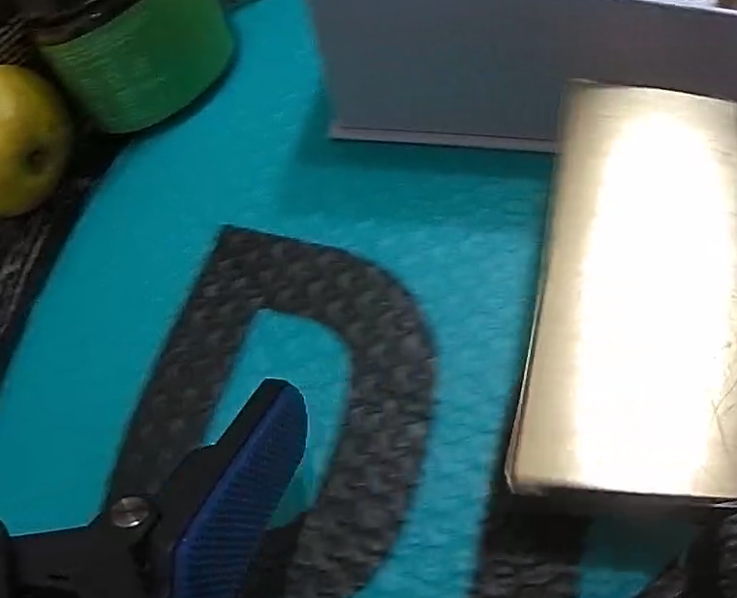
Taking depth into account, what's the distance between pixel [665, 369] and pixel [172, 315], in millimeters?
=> 134 mm.
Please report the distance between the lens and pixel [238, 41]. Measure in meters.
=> 0.225 m.
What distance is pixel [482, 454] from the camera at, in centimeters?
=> 13.8 cm.
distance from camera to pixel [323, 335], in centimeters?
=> 16.0 cm.
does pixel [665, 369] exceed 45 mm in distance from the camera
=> Yes.
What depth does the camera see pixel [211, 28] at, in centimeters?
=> 19.6 cm.
